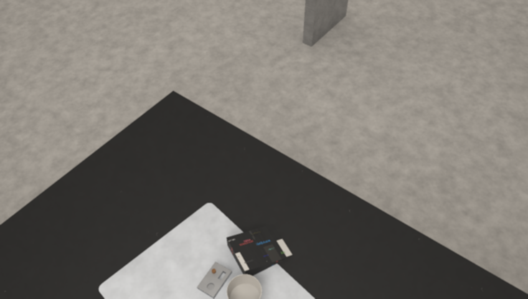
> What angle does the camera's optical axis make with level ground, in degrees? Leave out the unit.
50
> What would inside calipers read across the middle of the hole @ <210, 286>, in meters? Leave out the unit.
0.017
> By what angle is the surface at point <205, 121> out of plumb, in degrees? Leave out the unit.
90
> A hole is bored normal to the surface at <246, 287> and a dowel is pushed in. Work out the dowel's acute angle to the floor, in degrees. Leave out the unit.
89
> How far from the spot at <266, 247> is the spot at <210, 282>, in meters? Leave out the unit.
0.158
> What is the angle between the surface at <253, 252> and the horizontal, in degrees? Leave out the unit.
18
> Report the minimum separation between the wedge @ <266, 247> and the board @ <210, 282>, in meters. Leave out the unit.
0.021
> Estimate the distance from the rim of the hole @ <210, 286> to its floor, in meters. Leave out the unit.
0.006
